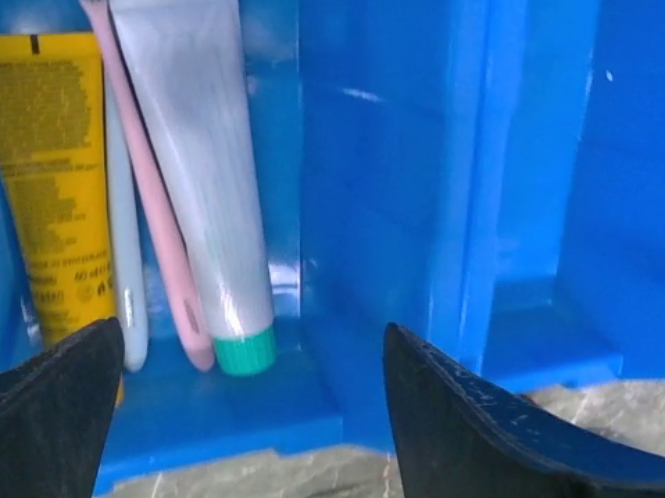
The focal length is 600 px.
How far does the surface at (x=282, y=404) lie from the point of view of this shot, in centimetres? 26.1 cm
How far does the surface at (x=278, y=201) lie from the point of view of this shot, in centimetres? 26.9 cm
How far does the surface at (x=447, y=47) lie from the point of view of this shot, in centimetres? 16.0 cm
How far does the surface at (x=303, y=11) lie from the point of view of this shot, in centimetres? 24.2 cm
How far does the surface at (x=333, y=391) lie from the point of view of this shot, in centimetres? 26.9 cm
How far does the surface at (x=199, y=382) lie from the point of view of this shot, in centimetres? 26.9 cm
